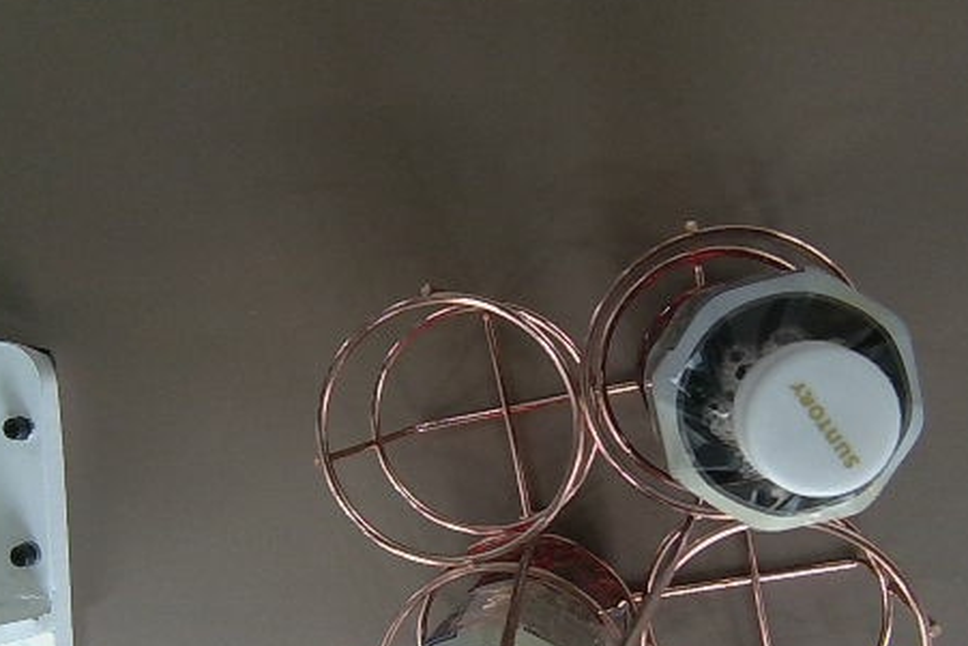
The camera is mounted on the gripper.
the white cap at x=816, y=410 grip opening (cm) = 3.1
